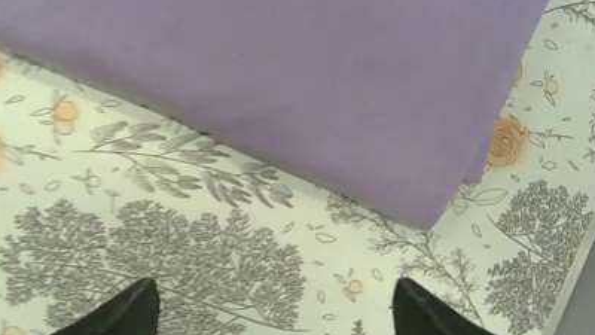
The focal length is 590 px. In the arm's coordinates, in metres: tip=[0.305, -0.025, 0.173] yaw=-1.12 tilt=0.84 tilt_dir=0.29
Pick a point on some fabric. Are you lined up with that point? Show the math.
Fabric: pixel (330, 11)
Going straight down, the gripper lands at: (225, 237)
Offset right in the image ~ 0.048 m
Offset up in the image ~ 0.110 m
Image right, in the arm's axes = (cos(yaw), sin(yaw)) = (cos(-1.12), sin(-1.12)) = (0.436, -0.900)
Image up, in the arm's axes = (-sin(yaw), cos(yaw)) = (0.900, 0.436)
Move = offset right * image right + offset up * image up = 0.048 * (0.436, -0.900) + 0.110 * (0.900, 0.436) = (0.120, 0.005) m
Target = tip + move = (0.305, -0.025) + (0.120, 0.005) = (0.425, -0.020) m
Distance to move = sqrt(0.120**2 + 0.005**2) = 0.120 m
Lined up (within 0.02 m)? 0.120 >= 0.02, so no
